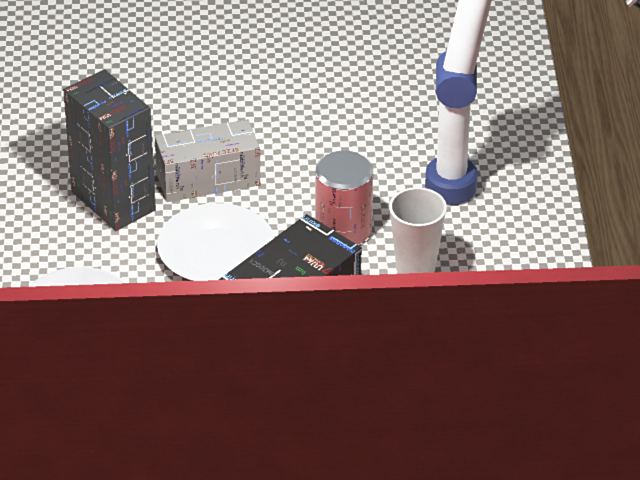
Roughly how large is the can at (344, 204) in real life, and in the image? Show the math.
True span ~ 11.0 cm
Endpoints: (344, 150), (344, 236)
Span in pixels = 236 - 150 = 86 px
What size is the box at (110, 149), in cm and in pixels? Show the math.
True span ~ 21.1 cm
Endpoints: (104, 69), (117, 230)
Span in pixels = sqrt((117 - 104)**2 + (230 - 69)**2) = 162 px
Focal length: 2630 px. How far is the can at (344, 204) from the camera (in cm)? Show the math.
Depth = focal length * true span / span in pixels = 2630 * 11.0 / 86 = 336.4 cm
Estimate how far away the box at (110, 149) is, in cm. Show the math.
Depth = focal length * true span / span in pixels = 2630 * 21.1 / 162 = 342.5 cm
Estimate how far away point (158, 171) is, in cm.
347.9
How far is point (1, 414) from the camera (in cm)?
275.5
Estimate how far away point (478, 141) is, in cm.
355.1
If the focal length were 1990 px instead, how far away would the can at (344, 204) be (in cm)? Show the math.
Depth = focal length * true span / span in pixels = 1990 * 11.0 / 86 = 254.5 cm
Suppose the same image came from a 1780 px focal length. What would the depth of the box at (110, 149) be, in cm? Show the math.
Depth = focal length * true span / span in pixels = 1780 * 21.1 / 162 = 231.8 cm
